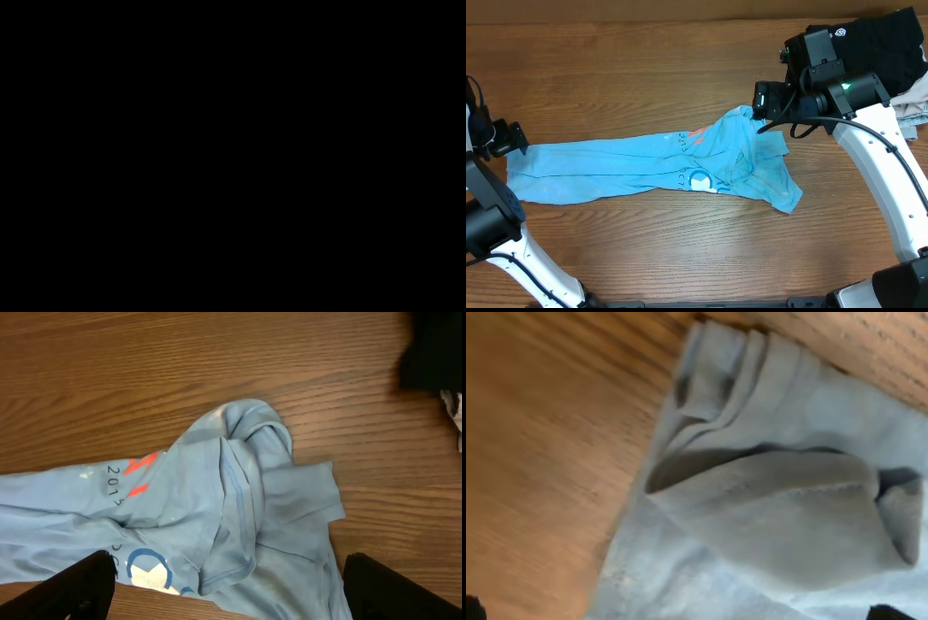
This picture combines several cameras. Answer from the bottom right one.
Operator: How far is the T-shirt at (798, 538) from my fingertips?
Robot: roughly 6.4 centimetres
